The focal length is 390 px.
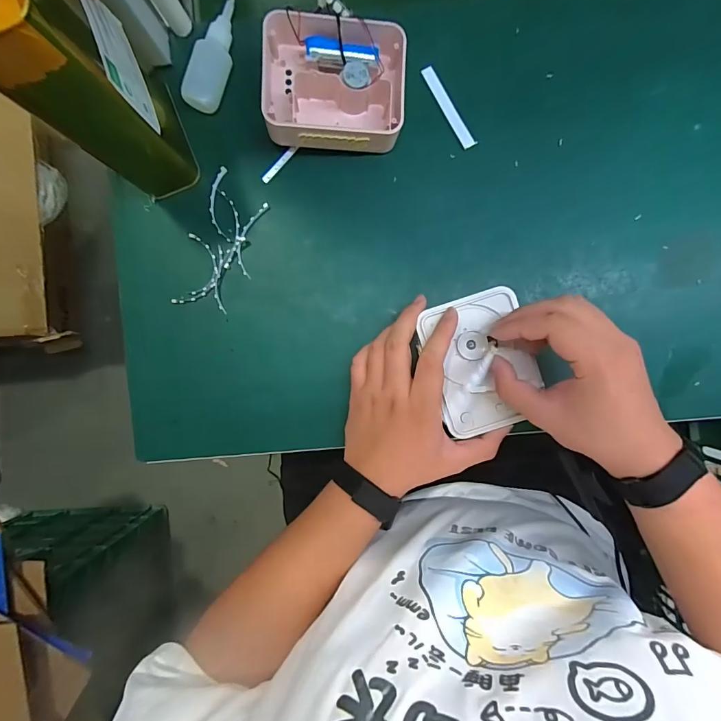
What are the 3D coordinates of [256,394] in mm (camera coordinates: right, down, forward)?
(-111, 36, 417)

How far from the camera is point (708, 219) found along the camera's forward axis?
1.271 ft

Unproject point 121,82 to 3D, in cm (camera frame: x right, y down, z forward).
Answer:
(-17.2, -20.0, 27.9)

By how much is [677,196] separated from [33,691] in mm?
1142

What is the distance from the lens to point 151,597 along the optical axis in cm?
103.9

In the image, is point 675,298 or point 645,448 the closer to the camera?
point 645,448

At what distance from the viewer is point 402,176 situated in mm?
395

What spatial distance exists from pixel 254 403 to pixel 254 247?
0.165 metres

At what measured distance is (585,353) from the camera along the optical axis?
10.77 inches

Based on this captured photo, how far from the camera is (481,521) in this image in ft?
1.322

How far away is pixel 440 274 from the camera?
0.400m

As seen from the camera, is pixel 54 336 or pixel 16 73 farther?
pixel 54 336

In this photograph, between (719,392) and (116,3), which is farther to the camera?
(719,392)

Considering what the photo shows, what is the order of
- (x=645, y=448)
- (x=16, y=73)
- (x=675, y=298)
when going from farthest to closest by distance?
(x=675, y=298) > (x=645, y=448) > (x=16, y=73)

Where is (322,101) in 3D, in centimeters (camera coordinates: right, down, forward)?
(-3.7, -25.2, 37.8)

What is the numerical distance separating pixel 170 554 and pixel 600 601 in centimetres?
115.9

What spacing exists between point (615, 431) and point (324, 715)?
10.48 inches

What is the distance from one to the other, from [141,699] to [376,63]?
581mm

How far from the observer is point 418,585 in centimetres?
31.7

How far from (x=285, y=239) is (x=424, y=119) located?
18.6cm

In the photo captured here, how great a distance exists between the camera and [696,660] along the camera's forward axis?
0.756 ft

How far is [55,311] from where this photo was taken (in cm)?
106.3

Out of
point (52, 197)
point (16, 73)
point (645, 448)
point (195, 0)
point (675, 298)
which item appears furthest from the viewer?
point (52, 197)
